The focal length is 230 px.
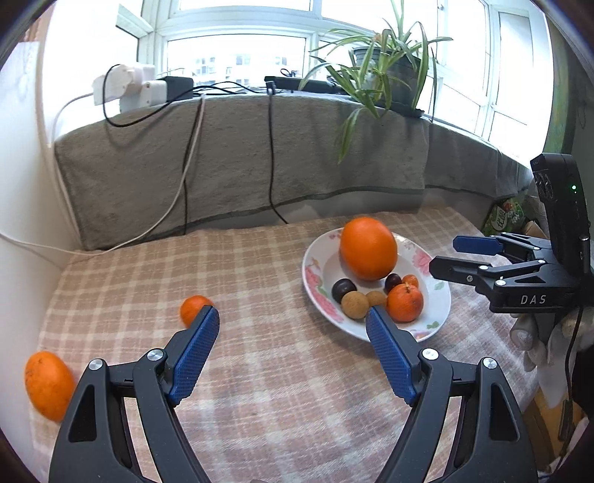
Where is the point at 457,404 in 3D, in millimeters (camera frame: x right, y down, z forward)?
(161, 154, 138)

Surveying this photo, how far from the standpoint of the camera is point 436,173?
417 mm

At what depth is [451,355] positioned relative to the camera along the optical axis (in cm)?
18.3

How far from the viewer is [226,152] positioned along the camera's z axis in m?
0.286

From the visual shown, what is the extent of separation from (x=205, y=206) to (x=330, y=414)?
1.018 ft

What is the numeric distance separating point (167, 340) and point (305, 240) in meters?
0.225

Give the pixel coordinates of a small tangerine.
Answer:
(193, 308)

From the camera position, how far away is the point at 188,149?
26.2 cm

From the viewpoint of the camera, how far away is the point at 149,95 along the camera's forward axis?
209 mm

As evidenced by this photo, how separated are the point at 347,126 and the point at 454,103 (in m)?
1.681

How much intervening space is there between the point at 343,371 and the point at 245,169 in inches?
11.11

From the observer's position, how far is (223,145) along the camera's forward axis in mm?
279

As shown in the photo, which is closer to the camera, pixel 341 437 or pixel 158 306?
pixel 341 437

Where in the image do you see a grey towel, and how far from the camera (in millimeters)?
(230, 163), 298 millimeters

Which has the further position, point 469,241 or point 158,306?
point 158,306

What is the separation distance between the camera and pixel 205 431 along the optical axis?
0.128 meters

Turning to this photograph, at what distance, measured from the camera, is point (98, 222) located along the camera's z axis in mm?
271

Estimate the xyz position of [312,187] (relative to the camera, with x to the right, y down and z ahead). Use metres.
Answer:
(0.031, -0.098, 0.362)

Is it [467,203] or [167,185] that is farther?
[467,203]

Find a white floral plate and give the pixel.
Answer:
[438, 293]

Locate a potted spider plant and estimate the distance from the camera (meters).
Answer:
(386,70), 0.192 meters
